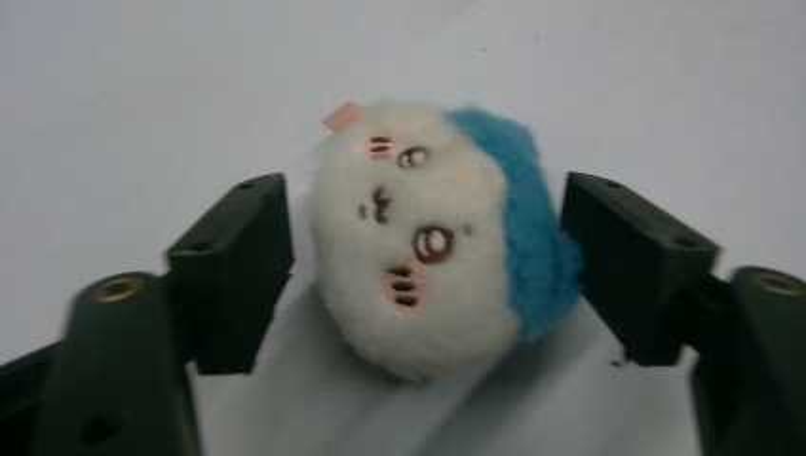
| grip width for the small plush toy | 51 mm |
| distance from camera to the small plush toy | 87 mm |
